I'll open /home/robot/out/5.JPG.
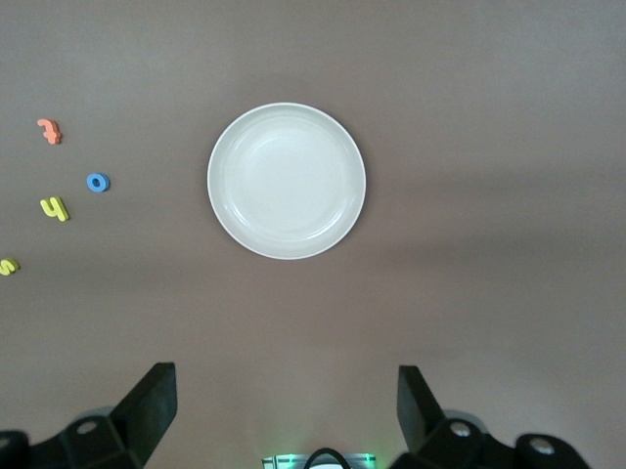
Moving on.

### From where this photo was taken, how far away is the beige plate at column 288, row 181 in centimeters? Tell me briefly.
Close to 49.0 cm.

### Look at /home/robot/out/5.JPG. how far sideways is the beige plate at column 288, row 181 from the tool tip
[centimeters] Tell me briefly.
2.1 cm left, roughly.

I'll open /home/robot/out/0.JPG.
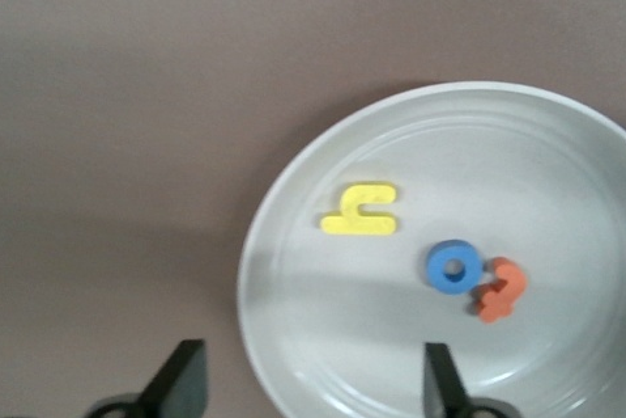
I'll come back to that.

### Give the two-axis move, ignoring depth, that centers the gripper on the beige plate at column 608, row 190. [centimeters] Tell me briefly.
It needs 12.3 cm right and 4.9 cm up.

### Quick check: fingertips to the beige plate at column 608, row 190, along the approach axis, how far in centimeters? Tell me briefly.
It's 5.9 cm.

